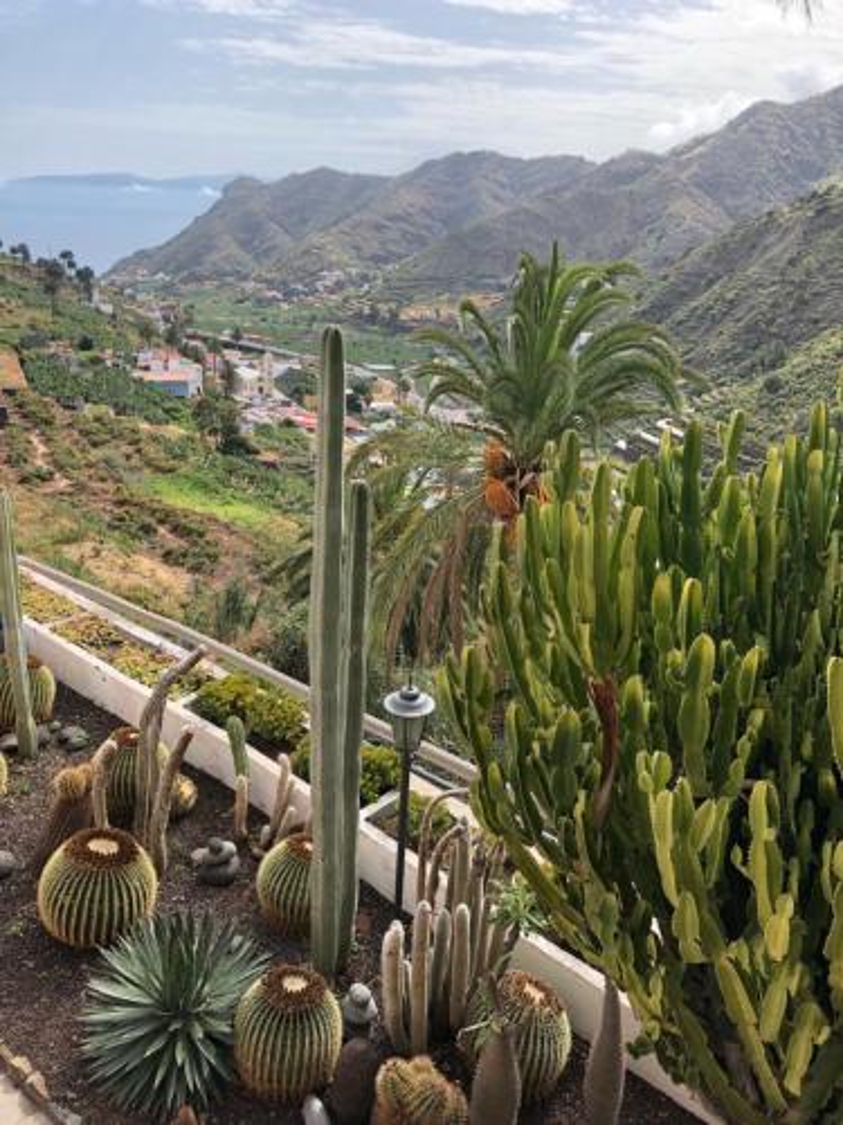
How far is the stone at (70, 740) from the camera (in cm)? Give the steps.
Opposite edges: (55, 738), (89, 738)
Actual size ≈ 26.4 cm
Size in pixels = 89 - 55 = 34 px
Focal length ≈ 1060 px
Depth = focal length * actual size / size in pixels = 1060 * 26.4 / 34 = 823.1 cm
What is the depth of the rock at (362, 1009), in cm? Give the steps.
Opposite edges: (357, 981), (361, 1036)
Actual size ≈ 28.5 cm
Size in pixels = sqrt((361 - 357)^2 + (1036 - 981)^2) = 55 px
Depth = focal length * actual size / size in pixels = 1060 * 28.5 / 55 = 549.3 cm
